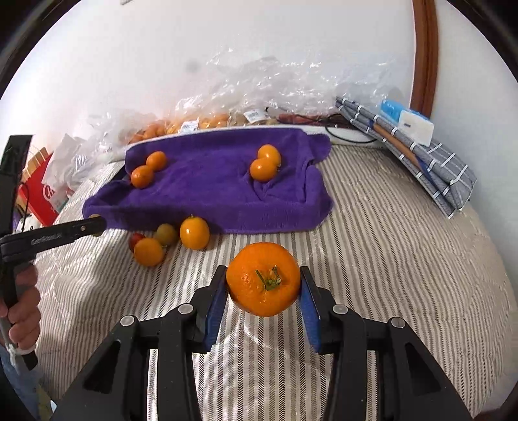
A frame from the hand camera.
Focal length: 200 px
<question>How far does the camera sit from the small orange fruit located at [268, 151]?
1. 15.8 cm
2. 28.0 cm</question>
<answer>2.</answer>
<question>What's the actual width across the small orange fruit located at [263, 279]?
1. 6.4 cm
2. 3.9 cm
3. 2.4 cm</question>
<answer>2.</answer>
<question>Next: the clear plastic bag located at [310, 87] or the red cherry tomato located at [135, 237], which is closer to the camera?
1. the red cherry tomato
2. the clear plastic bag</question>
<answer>1.</answer>
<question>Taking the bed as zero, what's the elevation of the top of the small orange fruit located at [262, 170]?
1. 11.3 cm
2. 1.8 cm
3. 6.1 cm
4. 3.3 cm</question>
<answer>4.</answer>
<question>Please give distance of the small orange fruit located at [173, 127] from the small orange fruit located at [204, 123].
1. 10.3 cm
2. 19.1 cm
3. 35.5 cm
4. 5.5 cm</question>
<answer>1.</answer>
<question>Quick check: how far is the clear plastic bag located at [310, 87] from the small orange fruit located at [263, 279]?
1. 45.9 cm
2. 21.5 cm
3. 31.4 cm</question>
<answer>1.</answer>
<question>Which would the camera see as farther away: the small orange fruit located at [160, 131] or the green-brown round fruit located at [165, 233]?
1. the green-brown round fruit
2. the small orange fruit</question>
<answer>2.</answer>
